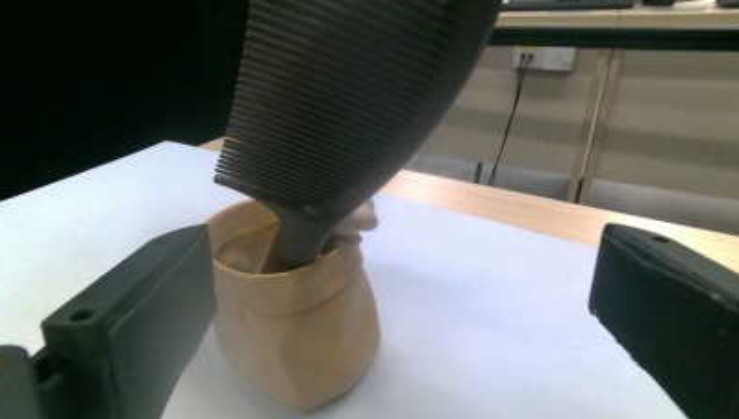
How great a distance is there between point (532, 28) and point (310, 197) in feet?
3.081

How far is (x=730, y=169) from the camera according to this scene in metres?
1.119

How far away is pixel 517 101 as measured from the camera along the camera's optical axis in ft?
4.362

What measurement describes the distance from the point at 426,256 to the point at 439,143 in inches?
51.45

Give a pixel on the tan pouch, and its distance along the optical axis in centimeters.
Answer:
(293, 332), 16.5 centimeters

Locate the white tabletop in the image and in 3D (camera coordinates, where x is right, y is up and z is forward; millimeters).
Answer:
(491, 325), at (70, -67, 231)

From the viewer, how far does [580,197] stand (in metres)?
1.368

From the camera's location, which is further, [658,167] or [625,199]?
[625,199]

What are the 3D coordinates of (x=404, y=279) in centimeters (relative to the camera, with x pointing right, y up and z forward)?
(2.3, -4.7, 27.1)

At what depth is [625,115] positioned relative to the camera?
3.945 ft

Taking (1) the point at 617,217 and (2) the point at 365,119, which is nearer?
(2) the point at 365,119

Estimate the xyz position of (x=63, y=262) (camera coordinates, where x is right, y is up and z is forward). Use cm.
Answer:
(-23.8, -4.1, 30.9)

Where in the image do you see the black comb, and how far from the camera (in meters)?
(345, 93), 0.101 meters

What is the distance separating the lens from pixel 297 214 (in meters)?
0.137

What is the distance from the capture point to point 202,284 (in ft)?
0.278

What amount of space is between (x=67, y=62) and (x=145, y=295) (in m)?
1.082

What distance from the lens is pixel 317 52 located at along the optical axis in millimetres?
95

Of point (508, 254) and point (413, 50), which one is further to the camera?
point (508, 254)

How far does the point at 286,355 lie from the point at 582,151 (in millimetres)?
1363

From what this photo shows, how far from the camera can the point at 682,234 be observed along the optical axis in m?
0.345
